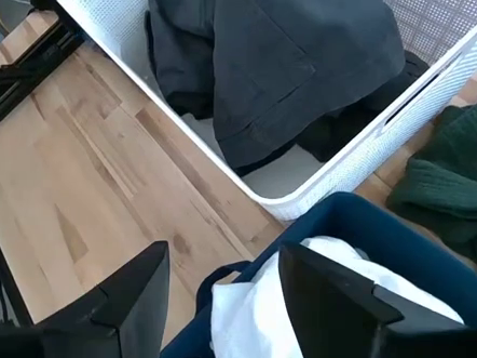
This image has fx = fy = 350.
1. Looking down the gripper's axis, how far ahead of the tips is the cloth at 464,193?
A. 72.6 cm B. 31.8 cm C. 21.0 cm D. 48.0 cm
C
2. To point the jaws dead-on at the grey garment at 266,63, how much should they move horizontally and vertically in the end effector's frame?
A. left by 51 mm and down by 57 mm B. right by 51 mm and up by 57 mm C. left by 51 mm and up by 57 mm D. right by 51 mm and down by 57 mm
B
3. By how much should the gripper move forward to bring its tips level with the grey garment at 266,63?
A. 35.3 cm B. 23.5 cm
B
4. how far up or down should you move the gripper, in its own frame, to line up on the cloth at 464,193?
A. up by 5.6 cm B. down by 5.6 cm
B
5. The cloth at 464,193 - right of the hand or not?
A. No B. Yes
B
